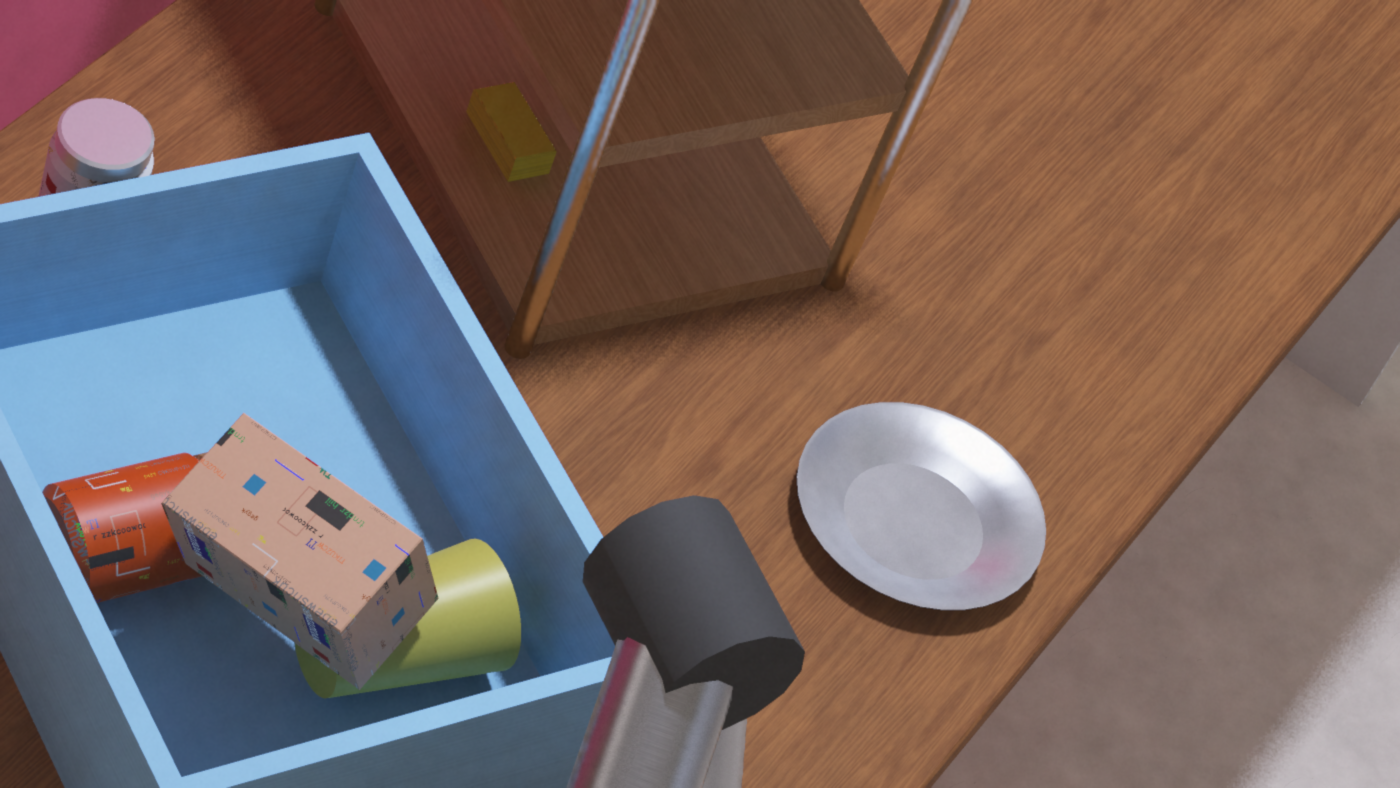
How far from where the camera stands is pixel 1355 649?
328.3 cm

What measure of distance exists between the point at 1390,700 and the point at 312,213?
1357 mm

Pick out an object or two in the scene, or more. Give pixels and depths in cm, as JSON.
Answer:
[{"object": "block", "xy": [511, 131], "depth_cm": 238.2}]

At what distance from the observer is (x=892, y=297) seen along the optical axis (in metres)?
2.437

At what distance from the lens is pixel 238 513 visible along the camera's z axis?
2.006 m

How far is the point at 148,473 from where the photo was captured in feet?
6.858

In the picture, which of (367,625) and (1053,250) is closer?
(367,625)

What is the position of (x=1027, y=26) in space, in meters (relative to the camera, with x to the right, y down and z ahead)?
(0.230, -0.258, 2.643)

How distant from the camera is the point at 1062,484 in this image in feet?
7.782

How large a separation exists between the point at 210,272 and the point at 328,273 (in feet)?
0.270

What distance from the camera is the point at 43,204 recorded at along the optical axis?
6.990 feet

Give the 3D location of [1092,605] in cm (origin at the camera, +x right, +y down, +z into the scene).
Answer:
(33.7, 18.2, 323.3)

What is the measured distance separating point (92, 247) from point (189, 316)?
0.351 ft

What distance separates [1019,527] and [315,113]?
521 millimetres

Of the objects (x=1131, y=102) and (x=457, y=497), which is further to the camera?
(x=1131, y=102)

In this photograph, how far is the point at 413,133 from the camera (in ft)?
7.844

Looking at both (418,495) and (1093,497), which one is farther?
(1093,497)

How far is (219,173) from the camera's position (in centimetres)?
218.2
